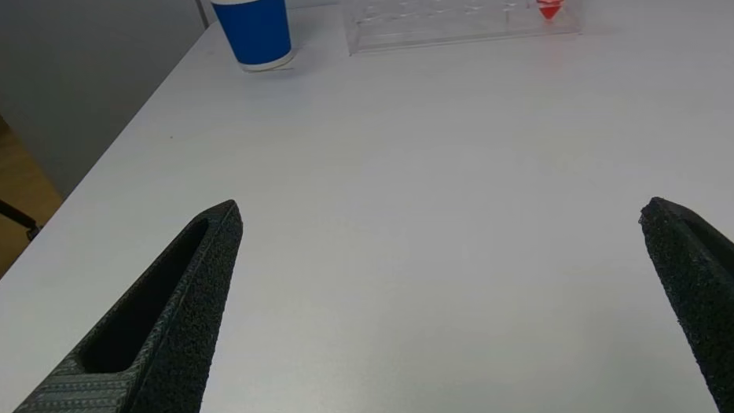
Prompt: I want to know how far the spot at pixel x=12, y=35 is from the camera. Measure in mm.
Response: 839

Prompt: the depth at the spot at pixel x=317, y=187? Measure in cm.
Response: 36.0

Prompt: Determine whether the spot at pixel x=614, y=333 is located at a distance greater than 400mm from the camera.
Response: no

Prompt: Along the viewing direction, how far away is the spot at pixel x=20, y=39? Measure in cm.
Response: 84.1

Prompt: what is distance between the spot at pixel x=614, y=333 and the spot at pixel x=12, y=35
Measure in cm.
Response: 95.8

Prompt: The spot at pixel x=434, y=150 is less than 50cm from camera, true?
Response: yes

